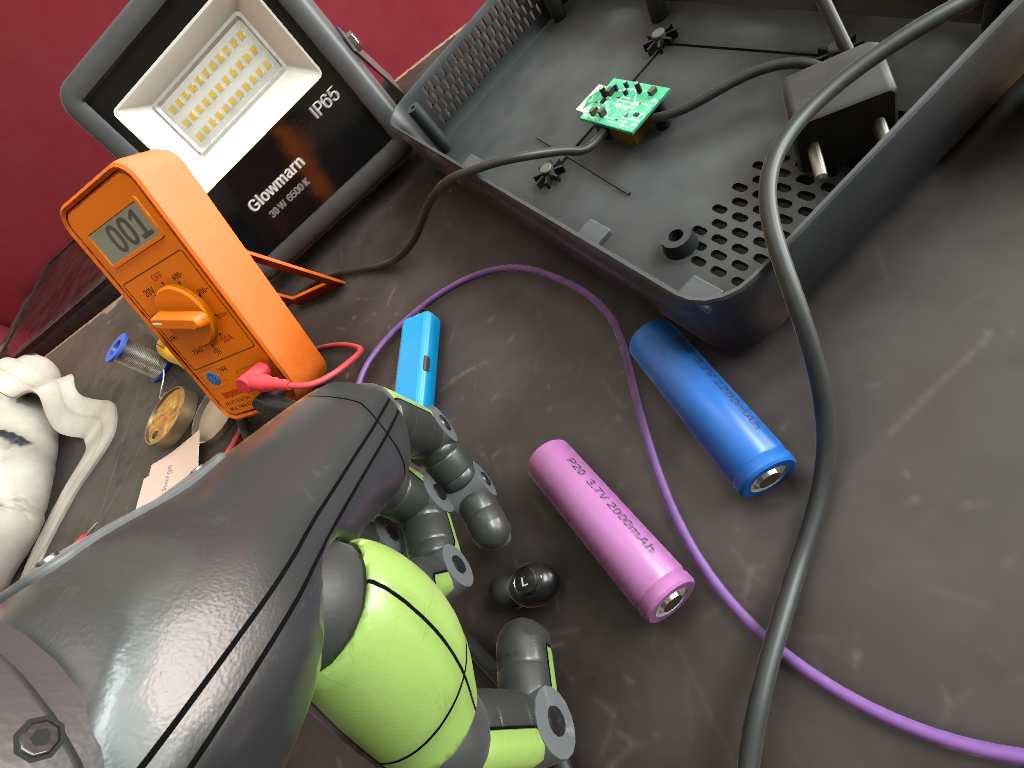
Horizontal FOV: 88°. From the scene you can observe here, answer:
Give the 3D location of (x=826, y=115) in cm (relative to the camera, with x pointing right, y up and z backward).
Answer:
(10.3, 8.8, -17.4)

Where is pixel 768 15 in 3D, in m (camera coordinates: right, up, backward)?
(0.116, 0.167, -0.241)

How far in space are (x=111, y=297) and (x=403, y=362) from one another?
1117mm

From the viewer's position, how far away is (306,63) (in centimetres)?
33.2

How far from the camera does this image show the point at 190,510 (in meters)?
0.082

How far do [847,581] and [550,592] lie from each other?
0.084 m

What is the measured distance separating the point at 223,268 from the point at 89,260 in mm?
1244

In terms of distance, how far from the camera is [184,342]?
0.963ft

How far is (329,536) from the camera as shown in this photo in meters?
0.093

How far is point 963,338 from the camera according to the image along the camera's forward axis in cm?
14.9

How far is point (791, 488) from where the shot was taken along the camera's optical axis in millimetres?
156

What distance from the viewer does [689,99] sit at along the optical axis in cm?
24.6

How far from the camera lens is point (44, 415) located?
0.515 metres

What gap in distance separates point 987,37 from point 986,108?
32mm

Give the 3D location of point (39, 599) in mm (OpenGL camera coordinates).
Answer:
(-58, -27, -66)

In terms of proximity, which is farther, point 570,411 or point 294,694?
point 570,411

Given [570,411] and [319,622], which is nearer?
[319,622]

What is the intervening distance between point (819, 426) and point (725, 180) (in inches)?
4.56

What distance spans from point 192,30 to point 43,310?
4.175 ft

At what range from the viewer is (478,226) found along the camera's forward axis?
0.975 feet

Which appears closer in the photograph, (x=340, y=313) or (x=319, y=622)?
(x=319, y=622)

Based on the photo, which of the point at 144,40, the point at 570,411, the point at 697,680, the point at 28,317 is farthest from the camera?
the point at 28,317

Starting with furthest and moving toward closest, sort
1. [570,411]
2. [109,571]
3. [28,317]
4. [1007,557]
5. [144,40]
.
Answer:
[28,317] > [144,40] > [570,411] > [1007,557] > [109,571]
